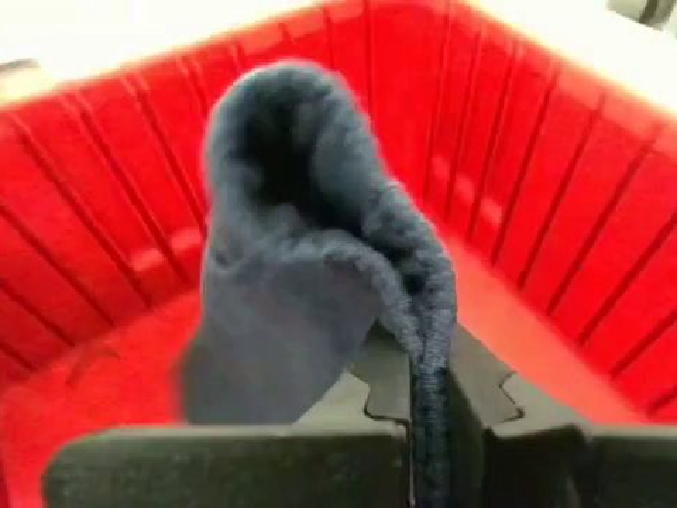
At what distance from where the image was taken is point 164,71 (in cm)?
27.1

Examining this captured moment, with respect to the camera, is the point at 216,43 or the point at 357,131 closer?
the point at 357,131

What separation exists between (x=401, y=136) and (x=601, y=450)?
0.370 m

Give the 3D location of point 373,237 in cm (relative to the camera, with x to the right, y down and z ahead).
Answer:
(0.8, -0.4, 10.3)

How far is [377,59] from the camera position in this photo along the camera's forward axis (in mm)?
337

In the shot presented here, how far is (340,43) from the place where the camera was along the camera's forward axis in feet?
1.044

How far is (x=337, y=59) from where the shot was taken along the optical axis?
324mm

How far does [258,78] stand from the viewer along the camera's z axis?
0.360 ft

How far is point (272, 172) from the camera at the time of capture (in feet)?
0.410

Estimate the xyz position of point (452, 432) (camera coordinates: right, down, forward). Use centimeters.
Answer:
(1.9, 3.0, 7.5)

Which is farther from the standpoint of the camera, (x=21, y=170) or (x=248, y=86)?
(x=21, y=170)

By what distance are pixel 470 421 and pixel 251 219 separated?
78 millimetres

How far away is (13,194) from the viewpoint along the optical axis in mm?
259

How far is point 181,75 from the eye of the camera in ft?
0.907

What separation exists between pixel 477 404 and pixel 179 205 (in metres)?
0.291

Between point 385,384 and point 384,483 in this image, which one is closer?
point 384,483

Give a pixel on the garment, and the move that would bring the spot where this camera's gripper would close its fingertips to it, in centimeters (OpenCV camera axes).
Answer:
(428, 339), offset (-0.1, -0.3, -2.1)

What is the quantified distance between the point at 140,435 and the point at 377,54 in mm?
342
